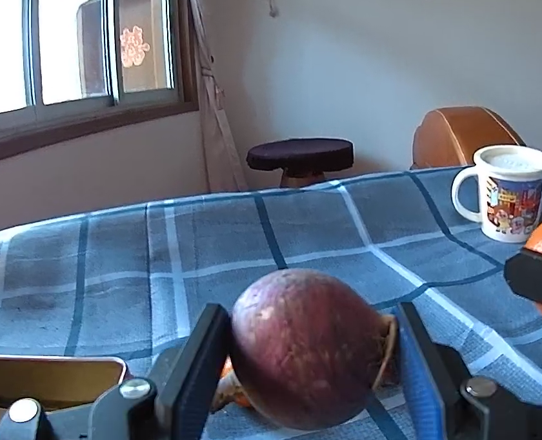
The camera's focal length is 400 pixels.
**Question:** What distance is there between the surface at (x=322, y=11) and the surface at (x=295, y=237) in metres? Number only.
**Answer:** 2.28

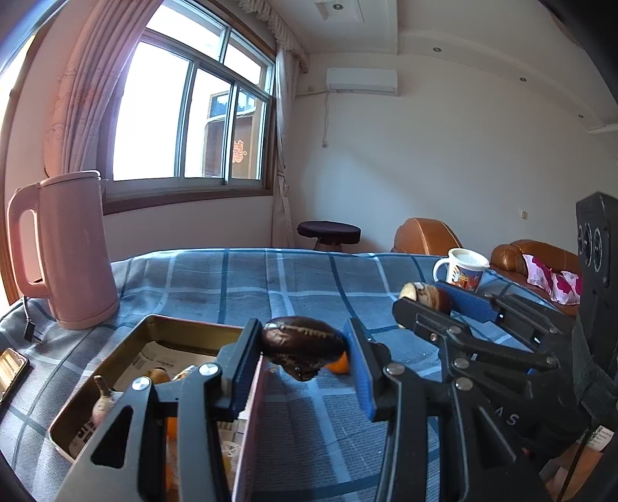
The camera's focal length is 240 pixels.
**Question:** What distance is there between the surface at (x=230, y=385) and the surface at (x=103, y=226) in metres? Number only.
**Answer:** 0.37

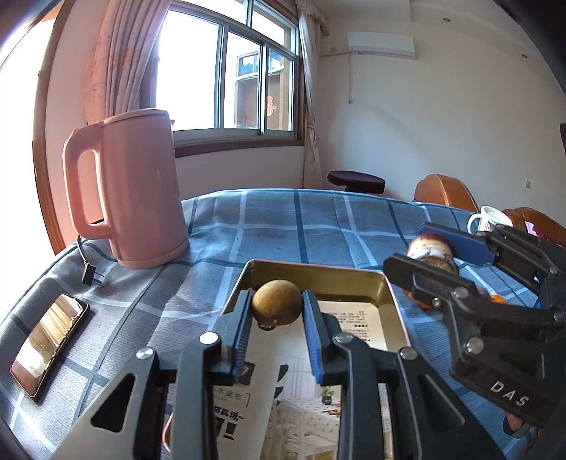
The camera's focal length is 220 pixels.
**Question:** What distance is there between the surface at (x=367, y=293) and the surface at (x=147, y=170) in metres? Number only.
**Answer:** 0.32

